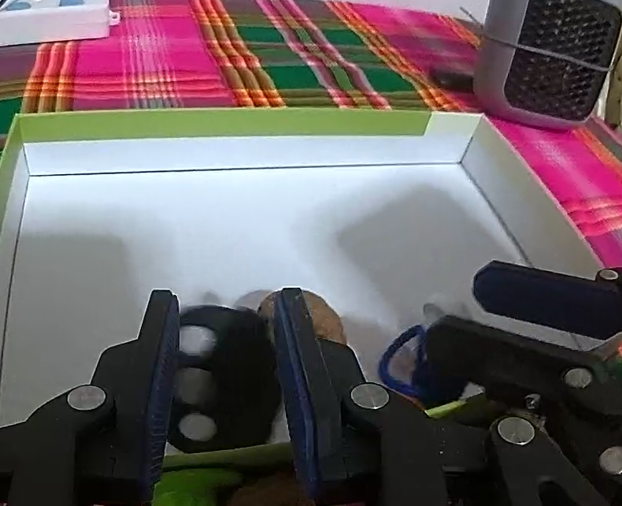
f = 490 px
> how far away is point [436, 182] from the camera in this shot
26.0cm
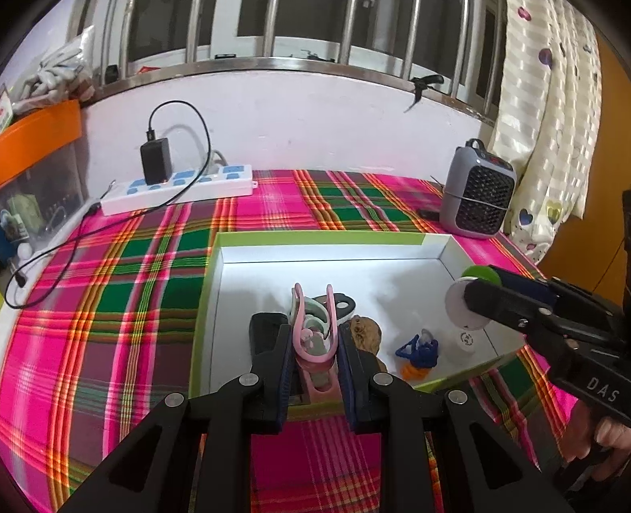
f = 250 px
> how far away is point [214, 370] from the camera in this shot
14.0cm
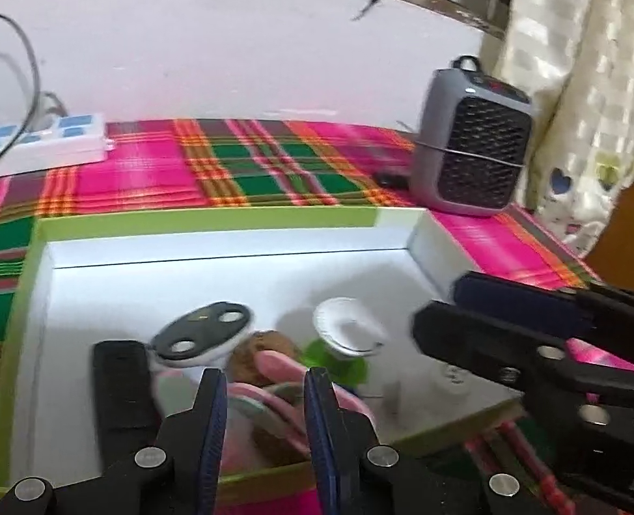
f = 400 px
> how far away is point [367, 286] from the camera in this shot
24.5cm
